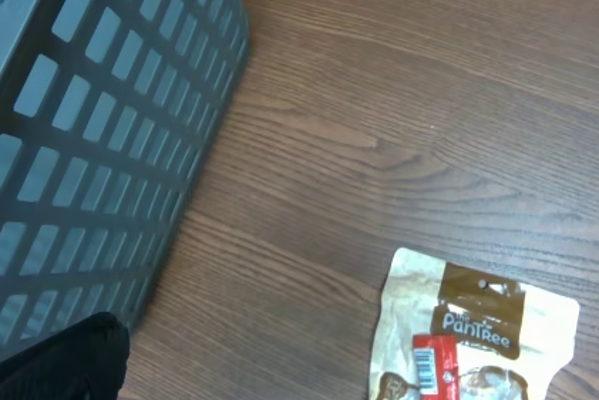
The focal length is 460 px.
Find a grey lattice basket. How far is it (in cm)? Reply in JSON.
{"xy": [74, 96], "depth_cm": 21.4}
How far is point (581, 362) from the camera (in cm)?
37.3
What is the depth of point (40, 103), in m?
0.192
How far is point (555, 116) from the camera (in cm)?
41.1
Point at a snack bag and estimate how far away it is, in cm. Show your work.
Pixel: (477, 330)
Endpoints: (374, 338), (556, 372)
Span in the image = √((556 - 374)² + (372 - 338)²) = 185 px
Physical span ≈ 14.5 cm
Distance = focal length × physical span / span in the image = 460 × 14.5 / 185 = 36.1 cm
